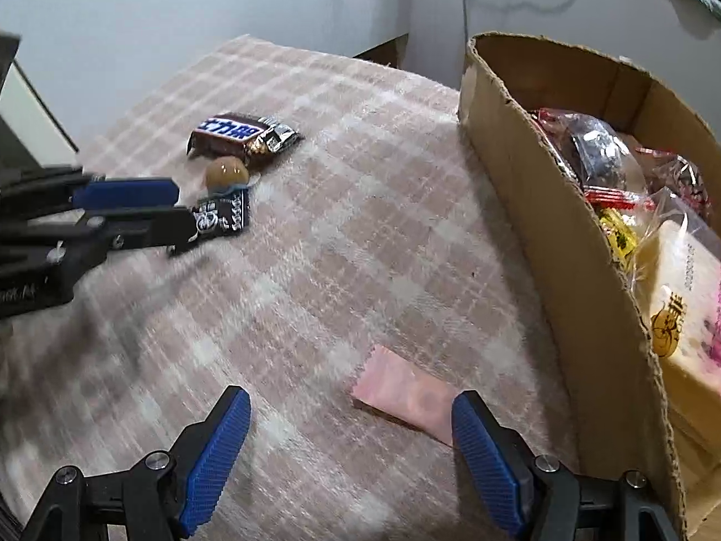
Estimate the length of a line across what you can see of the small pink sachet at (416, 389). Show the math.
Physical size ~ 2.0 cm
Edges: (401, 420), (425, 372)
Apparent size = sqrt((425 - 401)**2 + (420 - 372)**2) = 54 px
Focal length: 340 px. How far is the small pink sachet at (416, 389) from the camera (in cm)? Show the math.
Distance from the camera = focal length * physical size / apparent size = 340 * 2.0 / 54 = 12.6 cm
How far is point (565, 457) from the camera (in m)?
0.104
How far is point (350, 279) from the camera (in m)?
0.146
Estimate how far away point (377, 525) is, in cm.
10.3
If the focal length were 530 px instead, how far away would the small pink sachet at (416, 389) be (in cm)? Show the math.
Distance from the camera = focal length * physical size / apparent size = 530 * 2.0 / 54 = 19.6 cm
